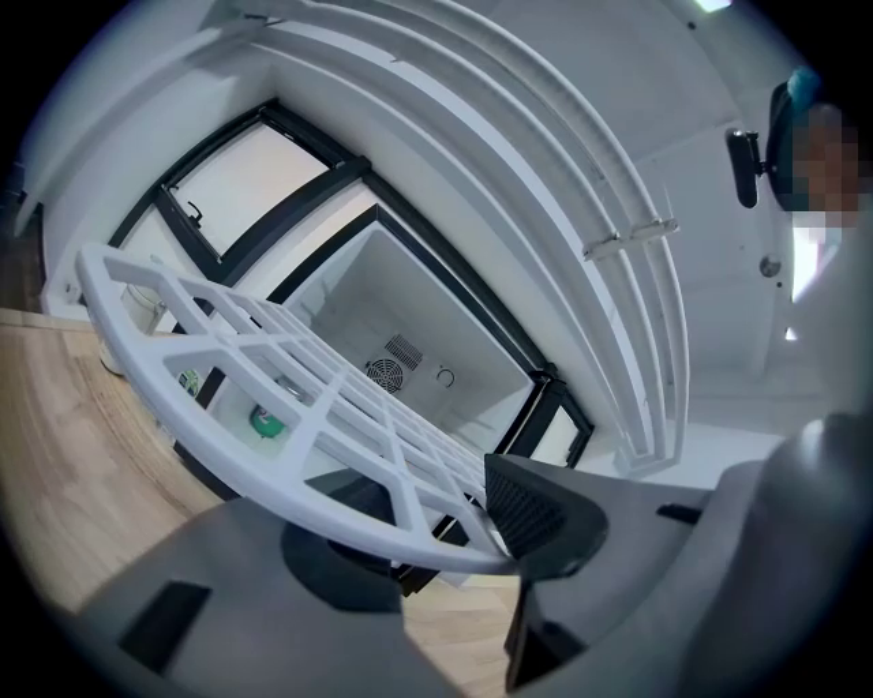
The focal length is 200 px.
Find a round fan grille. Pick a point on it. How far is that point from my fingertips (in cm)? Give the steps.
Where the fingertips would meet: pixel (455, 445), depth: about 11.0 cm
Round fan grille: pixel (383, 371), depth: about 43.7 cm
Ahead = object depth - fingertip depth = 43.7 - 11.0 = 32.7 cm
Right of the fingertips: about -13.2 cm
Down from the fingertips: about -0.9 cm
Distance = sqrt(ahead^2 + right^2 + down^2) = sqrt(32.7^2 + (-13.2)^2 + (-0.9)^2) = 35.3 cm
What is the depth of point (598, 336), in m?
1.091
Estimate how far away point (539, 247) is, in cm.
90.3
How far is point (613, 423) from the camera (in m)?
1.303
